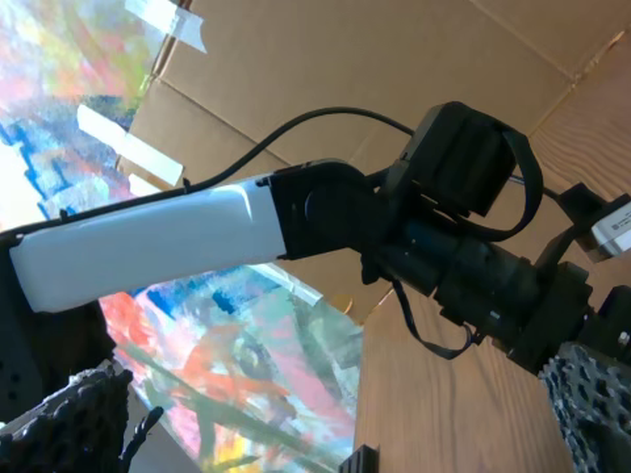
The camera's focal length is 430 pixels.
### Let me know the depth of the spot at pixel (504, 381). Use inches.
16.6 inches

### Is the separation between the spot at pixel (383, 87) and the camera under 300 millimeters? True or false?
false

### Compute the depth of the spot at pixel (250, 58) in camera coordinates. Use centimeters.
74.0 centimeters

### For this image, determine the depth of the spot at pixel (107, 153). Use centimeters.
87.5 centimeters

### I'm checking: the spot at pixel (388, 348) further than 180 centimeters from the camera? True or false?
false

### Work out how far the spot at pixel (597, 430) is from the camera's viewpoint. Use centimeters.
6.9 centimeters

